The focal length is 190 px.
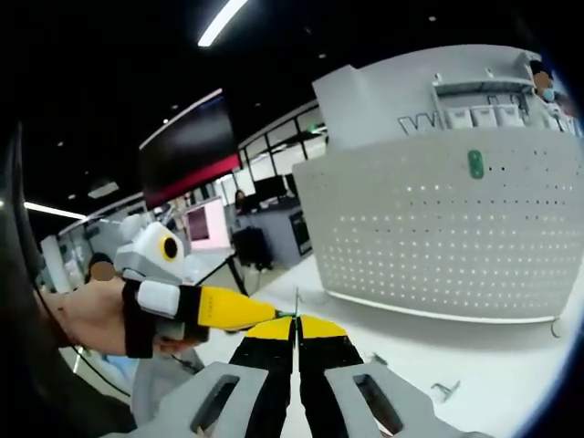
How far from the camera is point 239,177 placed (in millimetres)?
5338

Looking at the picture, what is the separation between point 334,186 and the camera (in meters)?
0.398

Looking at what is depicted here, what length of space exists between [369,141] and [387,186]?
249.3 cm

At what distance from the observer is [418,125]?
1934 millimetres

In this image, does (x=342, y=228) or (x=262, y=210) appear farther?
(x=262, y=210)

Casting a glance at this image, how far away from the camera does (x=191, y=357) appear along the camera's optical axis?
1.220 ft

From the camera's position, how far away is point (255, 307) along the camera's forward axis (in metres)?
0.112

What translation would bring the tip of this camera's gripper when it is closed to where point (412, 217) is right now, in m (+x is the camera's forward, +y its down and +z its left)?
(0.172, -0.071, -0.198)

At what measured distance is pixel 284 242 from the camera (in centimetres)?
262.1

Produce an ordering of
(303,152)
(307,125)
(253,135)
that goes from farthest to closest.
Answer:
(253,135) > (303,152) > (307,125)

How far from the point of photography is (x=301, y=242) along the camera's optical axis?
2.593 meters

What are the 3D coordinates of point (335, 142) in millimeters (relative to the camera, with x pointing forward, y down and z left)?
(2629, -1232, -587)

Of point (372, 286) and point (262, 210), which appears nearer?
point (372, 286)

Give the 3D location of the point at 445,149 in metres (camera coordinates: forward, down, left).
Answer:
(0.215, -0.120, -0.233)

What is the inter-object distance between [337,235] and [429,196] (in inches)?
9.01

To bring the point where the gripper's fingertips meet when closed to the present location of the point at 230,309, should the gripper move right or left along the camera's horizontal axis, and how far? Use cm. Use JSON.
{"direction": "left", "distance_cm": 5.2}

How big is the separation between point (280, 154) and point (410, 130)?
304.5cm

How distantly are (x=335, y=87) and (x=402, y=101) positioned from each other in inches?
39.94

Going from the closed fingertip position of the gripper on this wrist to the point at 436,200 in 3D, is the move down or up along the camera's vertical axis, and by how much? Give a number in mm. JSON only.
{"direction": "up", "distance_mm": 99}

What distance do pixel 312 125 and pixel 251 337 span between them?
4097mm

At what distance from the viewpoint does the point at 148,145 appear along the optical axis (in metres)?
0.668

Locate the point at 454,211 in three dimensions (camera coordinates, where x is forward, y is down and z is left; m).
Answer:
(0.238, -0.025, -0.262)

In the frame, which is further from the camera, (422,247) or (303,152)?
(303,152)

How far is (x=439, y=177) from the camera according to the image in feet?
0.790

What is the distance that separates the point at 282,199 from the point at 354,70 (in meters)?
2.401

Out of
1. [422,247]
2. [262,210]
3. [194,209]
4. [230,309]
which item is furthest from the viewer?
[262,210]

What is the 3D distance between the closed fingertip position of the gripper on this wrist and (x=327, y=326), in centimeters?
3.8
